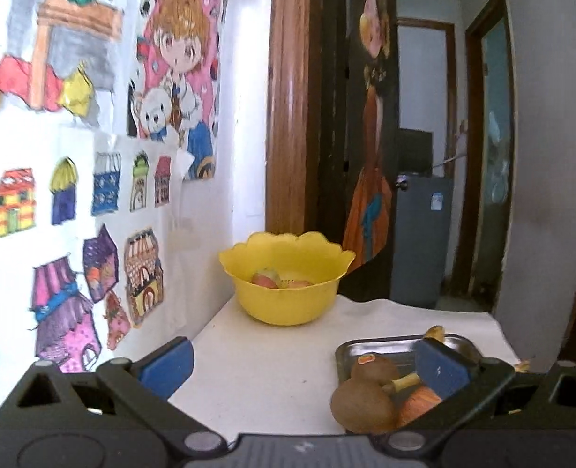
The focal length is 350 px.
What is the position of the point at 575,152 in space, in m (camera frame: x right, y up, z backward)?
(0.994, 0.308, -0.879)

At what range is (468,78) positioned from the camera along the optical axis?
2048 millimetres

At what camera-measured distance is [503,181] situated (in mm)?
2053

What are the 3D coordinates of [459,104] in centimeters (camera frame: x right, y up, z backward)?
(121.7, 95.7, -215.8)

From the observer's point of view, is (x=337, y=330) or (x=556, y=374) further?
(x=337, y=330)

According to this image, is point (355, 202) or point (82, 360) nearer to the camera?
point (82, 360)

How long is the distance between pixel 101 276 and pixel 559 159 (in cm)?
142.7

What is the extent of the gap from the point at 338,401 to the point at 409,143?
2195 mm

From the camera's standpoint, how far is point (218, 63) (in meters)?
0.53

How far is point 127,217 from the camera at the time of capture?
34.4 cm

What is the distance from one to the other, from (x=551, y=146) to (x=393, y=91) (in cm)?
71.8

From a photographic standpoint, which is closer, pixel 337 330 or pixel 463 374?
pixel 463 374

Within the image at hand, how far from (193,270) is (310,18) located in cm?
52.3

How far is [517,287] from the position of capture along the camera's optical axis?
4.382 feet

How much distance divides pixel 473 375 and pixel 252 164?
1.983 ft

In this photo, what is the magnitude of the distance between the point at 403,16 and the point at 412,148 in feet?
3.54

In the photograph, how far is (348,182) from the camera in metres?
0.98

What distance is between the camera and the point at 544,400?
2.23 inches

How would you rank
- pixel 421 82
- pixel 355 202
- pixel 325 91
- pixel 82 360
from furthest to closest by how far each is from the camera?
pixel 421 82 > pixel 355 202 > pixel 325 91 > pixel 82 360

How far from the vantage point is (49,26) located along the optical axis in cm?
19.1

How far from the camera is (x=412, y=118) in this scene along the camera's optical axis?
2264 mm

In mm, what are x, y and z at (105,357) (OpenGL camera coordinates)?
(-179, -116, -287)

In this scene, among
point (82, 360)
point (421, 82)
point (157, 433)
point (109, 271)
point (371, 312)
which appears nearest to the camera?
point (157, 433)
